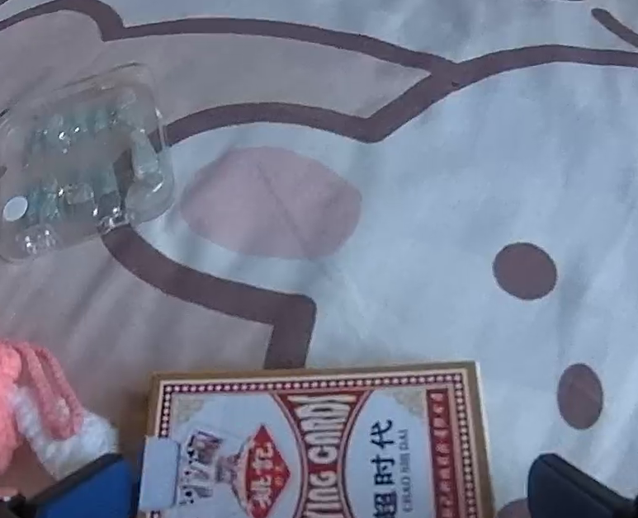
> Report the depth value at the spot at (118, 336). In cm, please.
18.6 cm
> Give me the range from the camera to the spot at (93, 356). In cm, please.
18.3 cm
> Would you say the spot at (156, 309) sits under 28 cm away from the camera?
yep
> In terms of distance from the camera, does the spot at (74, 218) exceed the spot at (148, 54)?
nope
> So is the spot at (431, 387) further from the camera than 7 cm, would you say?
yep
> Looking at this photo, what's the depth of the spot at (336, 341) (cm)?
18.0 cm
